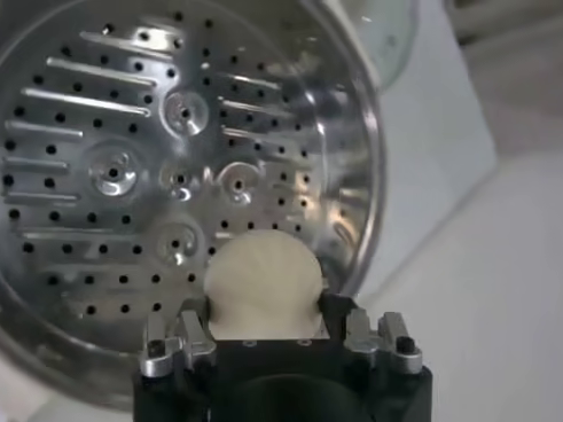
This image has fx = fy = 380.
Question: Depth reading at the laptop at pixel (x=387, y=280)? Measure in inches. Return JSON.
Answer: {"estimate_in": null}

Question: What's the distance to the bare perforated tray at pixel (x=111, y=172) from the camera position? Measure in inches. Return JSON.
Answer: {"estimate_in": 10.6}

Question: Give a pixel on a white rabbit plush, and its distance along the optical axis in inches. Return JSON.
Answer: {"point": null, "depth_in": null}

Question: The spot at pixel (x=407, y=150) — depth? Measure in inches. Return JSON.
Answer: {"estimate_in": 24.1}

